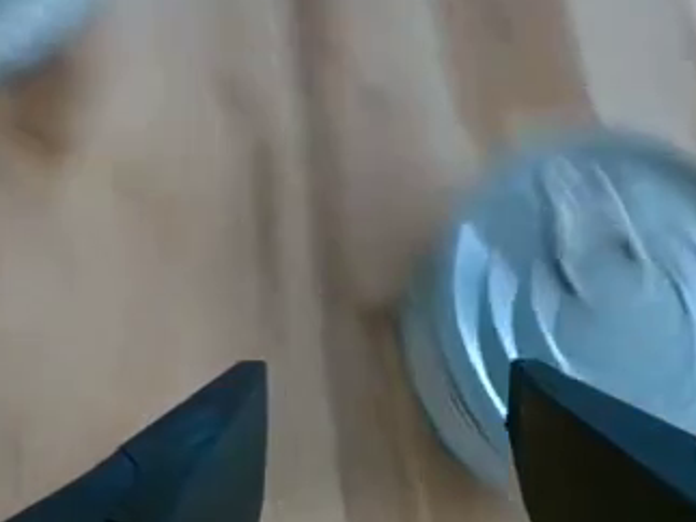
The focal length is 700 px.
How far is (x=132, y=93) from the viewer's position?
181 mm

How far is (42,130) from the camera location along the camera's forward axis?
0.567 ft

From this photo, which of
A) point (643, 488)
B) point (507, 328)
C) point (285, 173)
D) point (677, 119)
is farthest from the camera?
point (677, 119)

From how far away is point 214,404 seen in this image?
0.09 metres

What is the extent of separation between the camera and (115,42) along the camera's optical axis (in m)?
0.18

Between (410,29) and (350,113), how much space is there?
0.03 meters

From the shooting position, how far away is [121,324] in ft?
0.53

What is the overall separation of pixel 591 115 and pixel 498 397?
103 mm

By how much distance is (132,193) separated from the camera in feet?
0.57

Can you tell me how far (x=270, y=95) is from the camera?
0.19m

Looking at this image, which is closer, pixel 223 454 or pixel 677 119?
pixel 223 454

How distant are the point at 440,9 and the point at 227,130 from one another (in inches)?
2.96

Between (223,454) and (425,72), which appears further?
(425,72)

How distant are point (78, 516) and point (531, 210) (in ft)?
0.40

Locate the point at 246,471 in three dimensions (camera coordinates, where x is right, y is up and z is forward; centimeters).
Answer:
(-1.3, -2.6, 8.6)

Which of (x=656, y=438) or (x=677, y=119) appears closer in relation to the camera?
(x=656, y=438)

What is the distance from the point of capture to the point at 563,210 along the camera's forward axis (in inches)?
6.25

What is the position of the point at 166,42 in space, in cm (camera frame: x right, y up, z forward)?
(-4.9, 5.9, 18.7)

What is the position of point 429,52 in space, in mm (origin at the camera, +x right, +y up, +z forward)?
(23, 60, 202)

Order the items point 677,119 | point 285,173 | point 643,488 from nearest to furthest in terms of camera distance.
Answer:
point 643,488 → point 285,173 → point 677,119

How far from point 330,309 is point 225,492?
0.324 ft

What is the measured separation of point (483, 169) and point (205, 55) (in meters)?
0.08

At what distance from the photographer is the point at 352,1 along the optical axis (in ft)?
0.66
